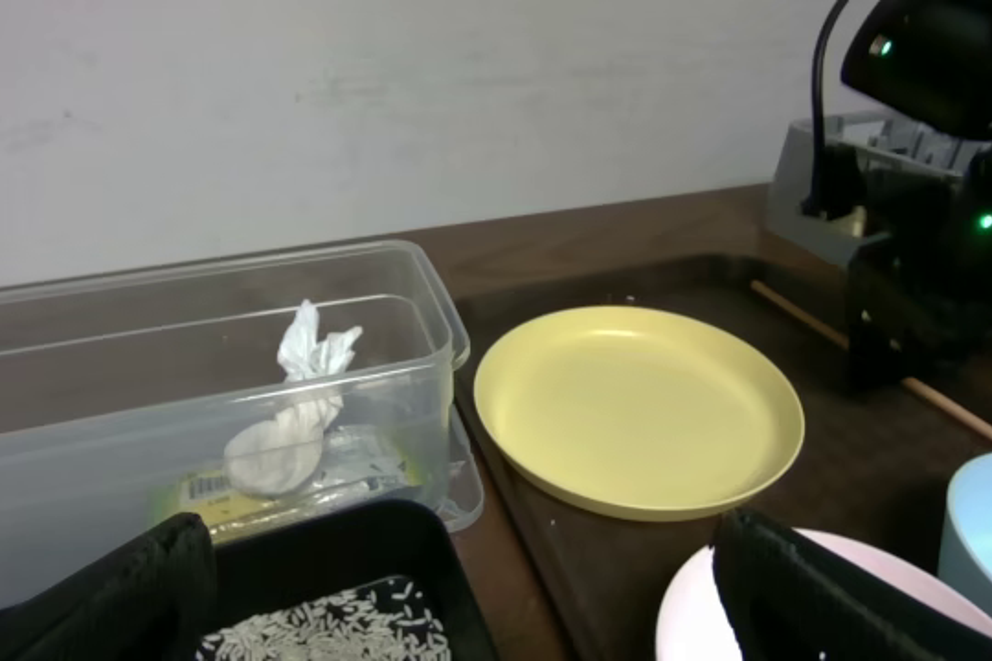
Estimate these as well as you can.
Check whether the brown tray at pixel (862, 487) lies right of the TCP. Return a boolean.
Answer: true
Is the yellow plate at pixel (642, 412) on the gripper's right or left side? Reply in plain English.
Answer: Right.
How far does the arm still need to advance before the fingertips are even with the brown tray in cm? Reply in plain English.
Answer: Around 17.0 cm forward.
Project the fingertip-to-yellow plate vector onto the approach axis: how long is it in cm? Reply in plain English.
Answer: That'd be 23.1 cm.
